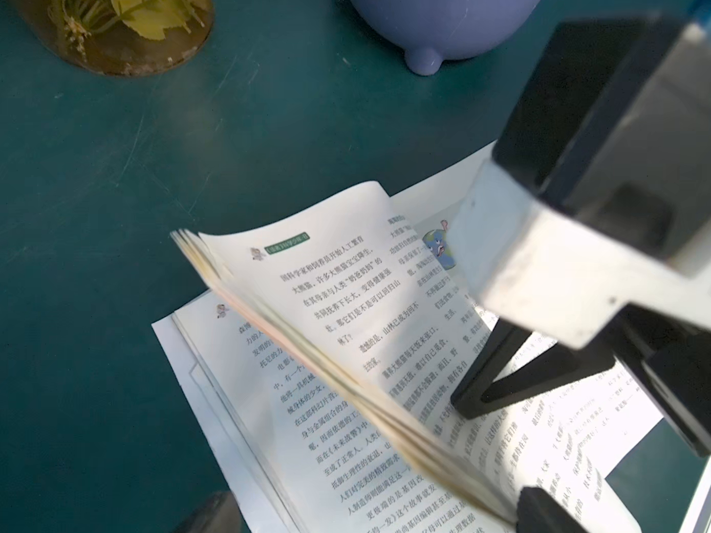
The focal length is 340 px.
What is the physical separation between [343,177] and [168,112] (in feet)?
0.46

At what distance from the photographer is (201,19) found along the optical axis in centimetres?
29.3

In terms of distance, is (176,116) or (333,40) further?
(333,40)

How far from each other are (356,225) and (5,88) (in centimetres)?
26.8

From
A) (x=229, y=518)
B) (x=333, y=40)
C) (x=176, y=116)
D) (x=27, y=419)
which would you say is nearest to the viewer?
(x=229, y=518)

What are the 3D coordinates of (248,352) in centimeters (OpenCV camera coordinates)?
(-6.8, 5.3, 22.6)

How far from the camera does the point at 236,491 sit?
20.4 centimetres

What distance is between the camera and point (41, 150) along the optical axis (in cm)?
26.2

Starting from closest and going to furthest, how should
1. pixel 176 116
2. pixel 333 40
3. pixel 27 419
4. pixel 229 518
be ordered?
pixel 229 518 → pixel 27 419 → pixel 176 116 → pixel 333 40

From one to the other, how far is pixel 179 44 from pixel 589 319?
33.5cm

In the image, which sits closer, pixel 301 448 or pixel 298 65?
pixel 301 448

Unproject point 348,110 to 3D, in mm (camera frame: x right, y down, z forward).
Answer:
(-5, -123, 299)

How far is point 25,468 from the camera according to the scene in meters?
0.20

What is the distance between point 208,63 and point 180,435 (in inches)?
10.46

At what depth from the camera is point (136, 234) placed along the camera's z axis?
0.25m

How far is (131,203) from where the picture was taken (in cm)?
25.6

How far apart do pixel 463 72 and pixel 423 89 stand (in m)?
0.05

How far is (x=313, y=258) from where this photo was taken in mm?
253

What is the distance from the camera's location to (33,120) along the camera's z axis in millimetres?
268

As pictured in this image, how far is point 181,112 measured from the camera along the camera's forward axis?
0.28 meters

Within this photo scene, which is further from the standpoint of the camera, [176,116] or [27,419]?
[176,116]

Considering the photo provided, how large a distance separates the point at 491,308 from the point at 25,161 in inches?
12.84

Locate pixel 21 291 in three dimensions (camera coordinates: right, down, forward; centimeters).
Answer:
(-20.9, 1.5, 23.2)
